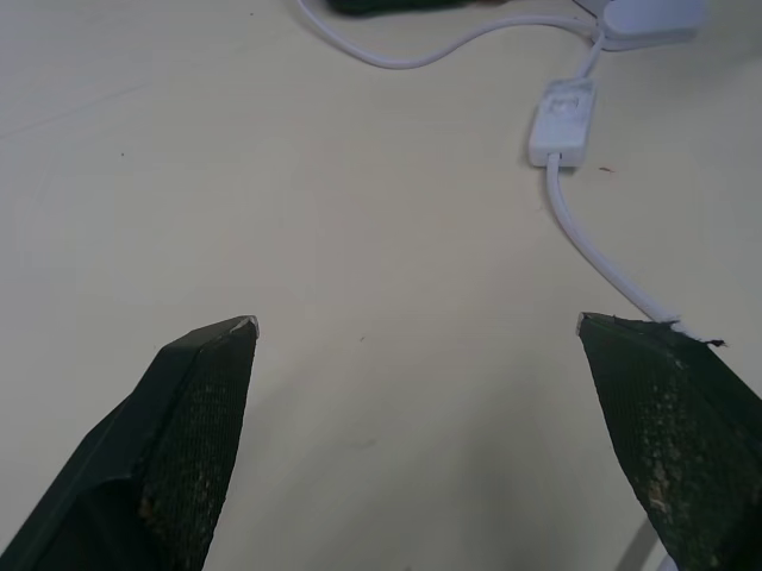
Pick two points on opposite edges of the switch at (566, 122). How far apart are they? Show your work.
Physical size ≈ 2.5 cm
Opposite edges: (534, 116), (588, 127)
Size in pixels = √((588 − 534)² + (127 − 116)²) = 55 px
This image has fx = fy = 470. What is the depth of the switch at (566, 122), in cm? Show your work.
Depth = focal length × physical size / size in pixels = 470 × 2.5 / 55 = 21.4 cm
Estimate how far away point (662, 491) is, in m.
0.07
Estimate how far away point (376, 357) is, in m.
0.15
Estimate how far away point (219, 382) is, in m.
0.08
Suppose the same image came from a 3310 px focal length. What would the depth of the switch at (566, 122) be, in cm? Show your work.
Depth = focal length × physical size / size in pixels = 3310 × 2.5 / 55 = 150.5 cm
